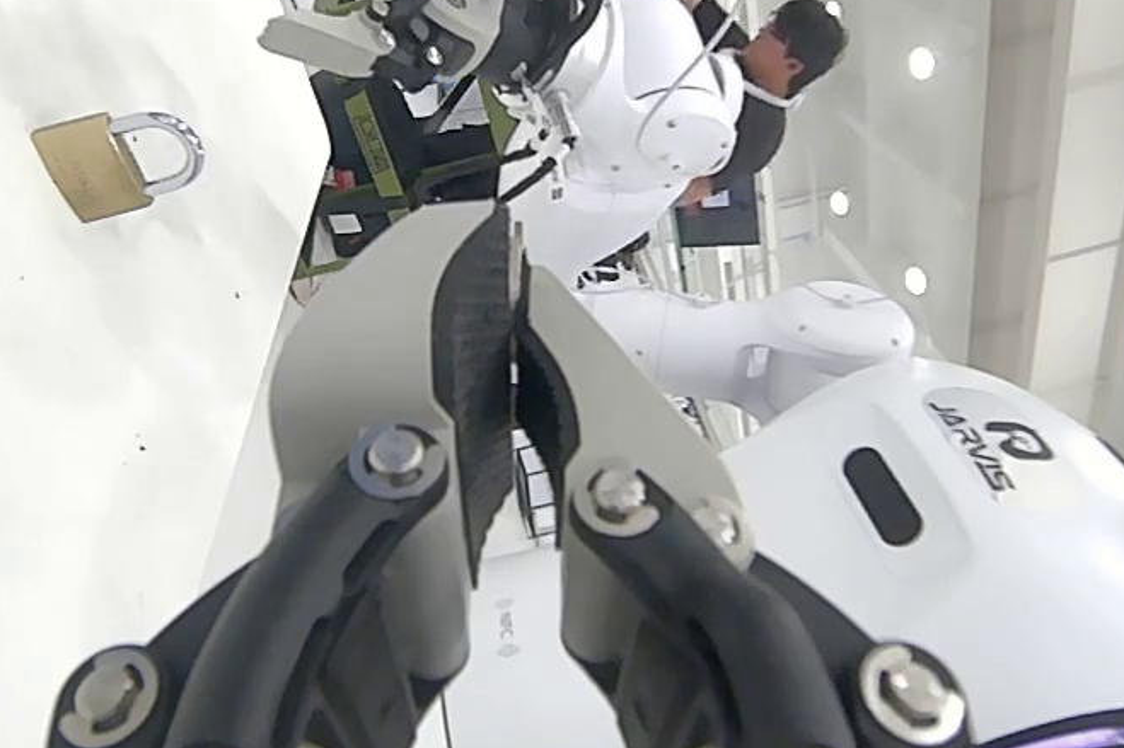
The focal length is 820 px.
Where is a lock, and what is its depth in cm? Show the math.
Location: (92, 164)
Endpoints: (110, 115), (134, 210)
Size in pixels = sqrt((134 - 110)^2 + (210 - 115)^2) = 98 px
Physical size: about 4.3 cm
Distance from the camera = focal length * physical size / size in pixels = 820 * 4.3 / 98 = 36.0 cm
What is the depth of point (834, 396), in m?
0.53
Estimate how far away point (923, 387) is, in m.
0.49
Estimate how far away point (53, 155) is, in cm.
34.3
